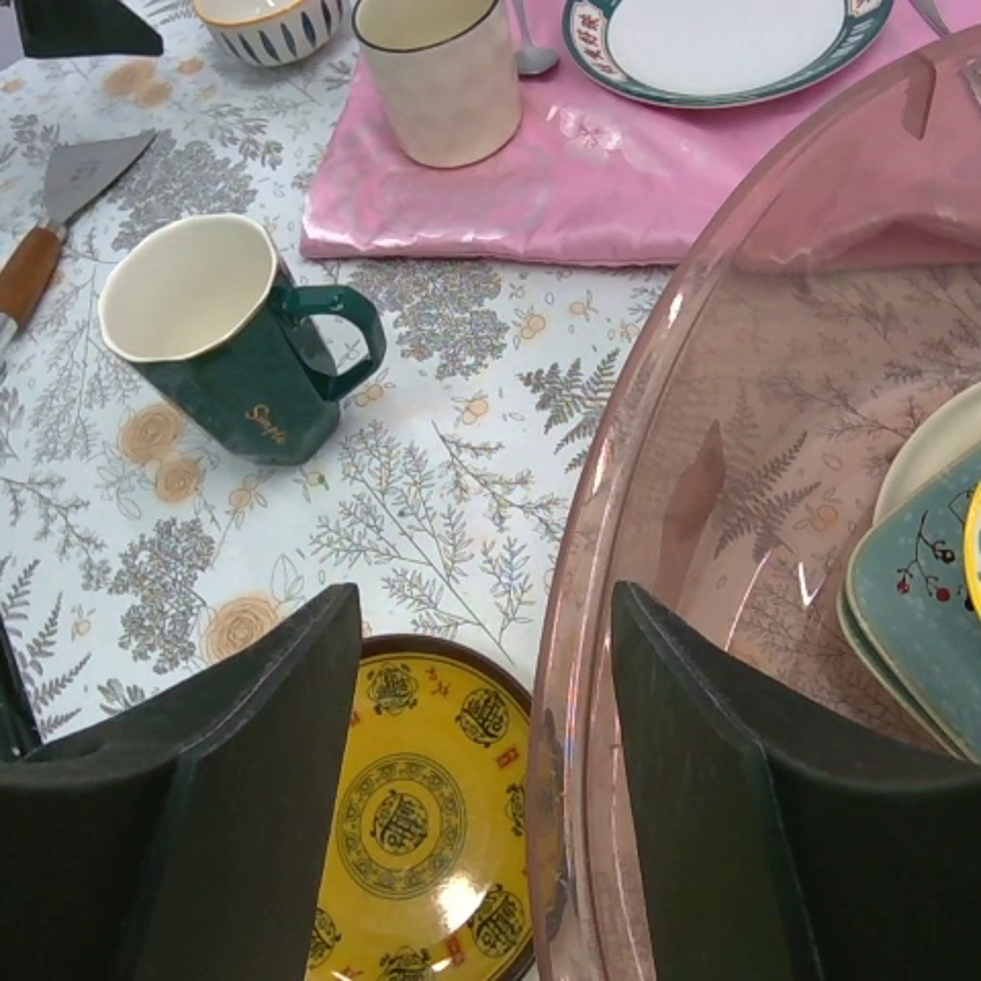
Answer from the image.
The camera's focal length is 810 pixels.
How would the fingertips need to move, in centimeters along the camera axes x right, y down, z forward, to reach the dark mug? Give x, y, z.
=> -12.5, -10.4, 20.0
